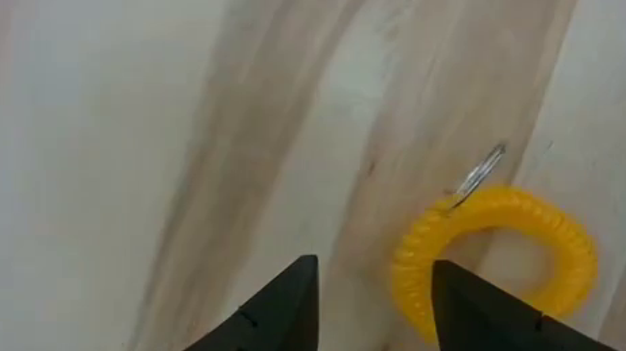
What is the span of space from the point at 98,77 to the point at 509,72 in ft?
0.337

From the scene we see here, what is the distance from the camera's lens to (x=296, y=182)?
0.113 meters

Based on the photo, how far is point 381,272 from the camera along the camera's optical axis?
117 mm

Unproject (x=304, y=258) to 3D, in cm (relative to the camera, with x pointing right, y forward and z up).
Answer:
(-0.2, 10.5, -2.0)

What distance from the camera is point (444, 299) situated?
9.2 centimetres

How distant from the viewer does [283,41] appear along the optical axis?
110 mm

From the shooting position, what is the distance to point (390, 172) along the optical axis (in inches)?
4.51

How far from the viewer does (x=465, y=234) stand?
0.382ft

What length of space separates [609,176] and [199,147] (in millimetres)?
113

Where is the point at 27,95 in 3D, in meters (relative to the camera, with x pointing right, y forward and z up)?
(-0.066, 0.107, 0.019)

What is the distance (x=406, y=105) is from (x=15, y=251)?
0.340 feet

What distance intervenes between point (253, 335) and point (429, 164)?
0.226 ft

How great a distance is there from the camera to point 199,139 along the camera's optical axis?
0.363ft

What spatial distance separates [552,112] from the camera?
11.6cm

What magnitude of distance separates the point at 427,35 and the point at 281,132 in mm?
45

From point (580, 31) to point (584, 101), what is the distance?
1.9cm

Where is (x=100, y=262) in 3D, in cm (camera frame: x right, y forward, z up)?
(-5.3, 11.2, -2.2)

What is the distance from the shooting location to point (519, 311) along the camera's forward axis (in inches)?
2.92
